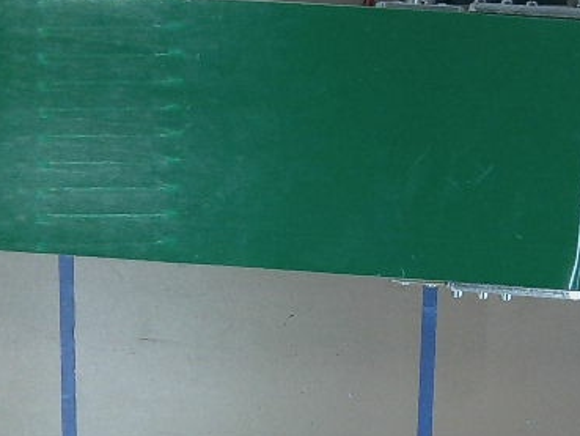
Query: Looking at this photo, would you say the spot at pixel (123, 265) is nearer to the camera than the spot at pixel (420, 279)?
Result: no
Query: Tell me the distance from the camera to the spot at pixel (8, 375). Answer in a sentence.
Result: The photo places the spot at pixel (8, 375) at a depth of 511 millimetres.
Query: At what distance from the camera does the spot at pixel (315, 129) appear? Answer in a sentence.
Result: The estimated depth of the spot at pixel (315, 129) from the camera is 409 millimetres.
Query: Calculate the distance from the spot at pixel (192, 389) to the spot at pixel (21, 46). Answer in a sentence.
Result: The spot at pixel (192, 389) and the spot at pixel (21, 46) are 236 millimetres apart.
Query: How far back from the lens is the spot at pixel (21, 46)? Answer in a sentence.
Result: The camera depth at the spot at pixel (21, 46) is 426 millimetres.
